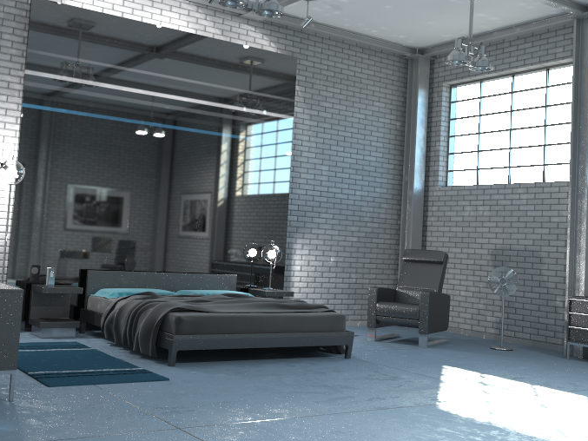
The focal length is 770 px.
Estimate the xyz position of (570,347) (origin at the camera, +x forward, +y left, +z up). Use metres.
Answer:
(8.38, -2.99, -1.37)

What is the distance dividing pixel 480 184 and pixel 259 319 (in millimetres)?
4796

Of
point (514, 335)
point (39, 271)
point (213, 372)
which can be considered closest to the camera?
point (213, 372)

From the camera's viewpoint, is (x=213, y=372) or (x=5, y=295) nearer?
(x=5, y=295)

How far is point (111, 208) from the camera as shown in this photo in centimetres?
854

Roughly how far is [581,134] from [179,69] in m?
4.71

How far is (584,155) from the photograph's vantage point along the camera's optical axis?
8.71m

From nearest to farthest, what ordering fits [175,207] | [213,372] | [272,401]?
1. [272,401]
2. [213,372]
3. [175,207]

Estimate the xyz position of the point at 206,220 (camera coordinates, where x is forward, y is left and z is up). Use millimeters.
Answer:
(9207, 1046, 7)

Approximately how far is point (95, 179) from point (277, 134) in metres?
2.46

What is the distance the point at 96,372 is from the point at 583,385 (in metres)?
4.05

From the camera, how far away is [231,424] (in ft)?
14.8

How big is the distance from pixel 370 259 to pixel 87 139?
4385 millimetres

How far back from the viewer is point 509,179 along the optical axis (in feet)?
33.1

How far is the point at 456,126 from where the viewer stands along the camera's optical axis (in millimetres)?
10948

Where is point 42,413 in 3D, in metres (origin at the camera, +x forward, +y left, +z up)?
(4.51, 1.45, -1.11)

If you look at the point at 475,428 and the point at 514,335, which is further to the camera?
the point at 514,335

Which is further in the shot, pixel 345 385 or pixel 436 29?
pixel 436 29

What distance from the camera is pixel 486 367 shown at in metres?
7.41

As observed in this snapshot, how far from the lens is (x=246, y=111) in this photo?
9.51 metres

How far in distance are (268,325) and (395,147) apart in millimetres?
4896

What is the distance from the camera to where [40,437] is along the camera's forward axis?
13.1 feet

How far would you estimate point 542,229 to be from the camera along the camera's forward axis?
370 inches
